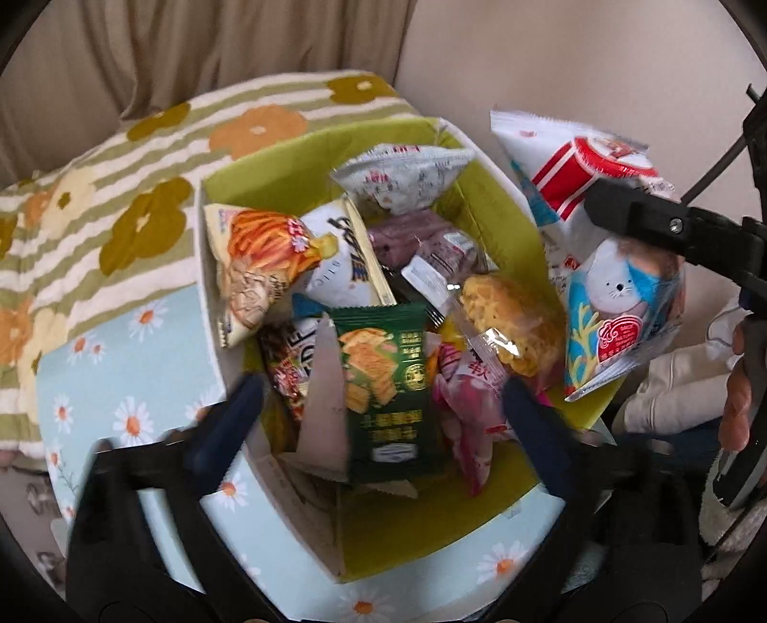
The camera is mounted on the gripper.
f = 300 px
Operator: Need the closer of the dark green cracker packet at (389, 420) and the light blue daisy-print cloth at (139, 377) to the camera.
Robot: dark green cracker packet
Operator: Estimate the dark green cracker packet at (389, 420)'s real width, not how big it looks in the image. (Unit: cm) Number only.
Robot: 4.6
